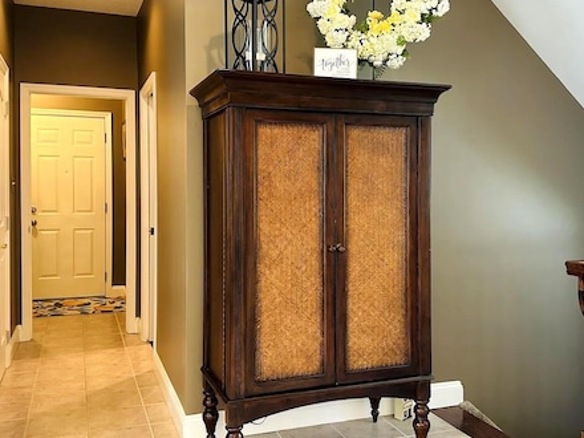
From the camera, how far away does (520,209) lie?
3.78 metres

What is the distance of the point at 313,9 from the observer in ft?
9.48

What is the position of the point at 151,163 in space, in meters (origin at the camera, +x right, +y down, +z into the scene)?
(-0.97, -0.38, 4.25)

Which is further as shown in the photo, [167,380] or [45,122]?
[45,122]

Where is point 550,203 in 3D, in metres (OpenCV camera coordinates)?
(1.63, -0.10, 3.86)

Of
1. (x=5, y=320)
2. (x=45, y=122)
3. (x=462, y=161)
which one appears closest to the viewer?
(x=462, y=161)

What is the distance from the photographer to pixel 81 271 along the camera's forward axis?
7.08 metres

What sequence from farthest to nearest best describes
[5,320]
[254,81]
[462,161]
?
[5,320]
[462,161]
[254,81]

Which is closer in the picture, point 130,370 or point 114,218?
point 130,370

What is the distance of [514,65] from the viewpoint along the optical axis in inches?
147

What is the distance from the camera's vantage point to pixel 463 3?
3610mm

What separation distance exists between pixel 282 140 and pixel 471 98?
1.53m

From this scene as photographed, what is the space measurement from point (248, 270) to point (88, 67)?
3344 mm

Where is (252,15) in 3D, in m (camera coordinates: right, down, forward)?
(-0.18, -0.91, 2.72)

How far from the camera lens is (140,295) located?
5299 millimetres

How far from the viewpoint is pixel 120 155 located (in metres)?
6.97

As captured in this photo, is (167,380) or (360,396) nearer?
(360,396)

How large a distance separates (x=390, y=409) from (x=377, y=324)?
90 cm

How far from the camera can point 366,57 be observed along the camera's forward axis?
295 cm

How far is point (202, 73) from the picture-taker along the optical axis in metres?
3.10

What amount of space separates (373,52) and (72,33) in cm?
324

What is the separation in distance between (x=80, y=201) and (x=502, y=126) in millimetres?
4982

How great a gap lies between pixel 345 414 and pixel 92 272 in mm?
4570
